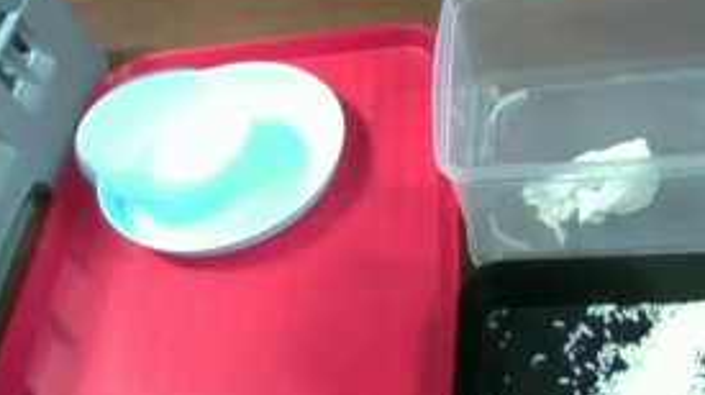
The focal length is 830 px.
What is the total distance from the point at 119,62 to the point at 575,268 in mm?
464

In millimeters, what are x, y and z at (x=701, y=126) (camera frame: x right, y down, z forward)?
(248, -51, 559)

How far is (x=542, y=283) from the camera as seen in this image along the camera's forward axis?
49.5cm

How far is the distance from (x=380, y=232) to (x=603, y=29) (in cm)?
21.4

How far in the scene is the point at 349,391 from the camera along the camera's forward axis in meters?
0.50

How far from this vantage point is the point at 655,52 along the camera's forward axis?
586mm

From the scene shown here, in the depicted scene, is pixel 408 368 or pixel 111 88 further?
pixel 111 88

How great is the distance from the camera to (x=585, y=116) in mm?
592

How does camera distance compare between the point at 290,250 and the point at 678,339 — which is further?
the point at 290,250

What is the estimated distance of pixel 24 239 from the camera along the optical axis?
2.087ft

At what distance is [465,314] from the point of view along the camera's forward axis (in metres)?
0.49

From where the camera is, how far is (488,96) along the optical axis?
0.62 m

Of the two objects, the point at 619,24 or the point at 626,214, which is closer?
the point at 626,214

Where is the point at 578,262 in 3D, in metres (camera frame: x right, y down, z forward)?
(0.135, 0.039, 0.483)

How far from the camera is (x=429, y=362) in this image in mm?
502

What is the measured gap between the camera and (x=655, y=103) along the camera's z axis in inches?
23.00

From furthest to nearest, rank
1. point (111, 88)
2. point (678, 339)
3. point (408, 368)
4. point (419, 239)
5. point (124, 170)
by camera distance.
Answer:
point (111, 88)
point (124, 170)
point (419, 239)
point (408, 368)
point (678, 339)

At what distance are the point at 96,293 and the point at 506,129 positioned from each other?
1.001ft

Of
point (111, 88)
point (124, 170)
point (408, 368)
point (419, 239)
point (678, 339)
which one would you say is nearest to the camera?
point (678, 339)

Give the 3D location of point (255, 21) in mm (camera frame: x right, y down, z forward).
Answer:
(-80, -154, 763)

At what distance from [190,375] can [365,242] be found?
0.452 ft

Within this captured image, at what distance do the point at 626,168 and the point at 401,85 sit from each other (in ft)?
0.81

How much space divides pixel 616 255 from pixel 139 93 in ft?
1.29
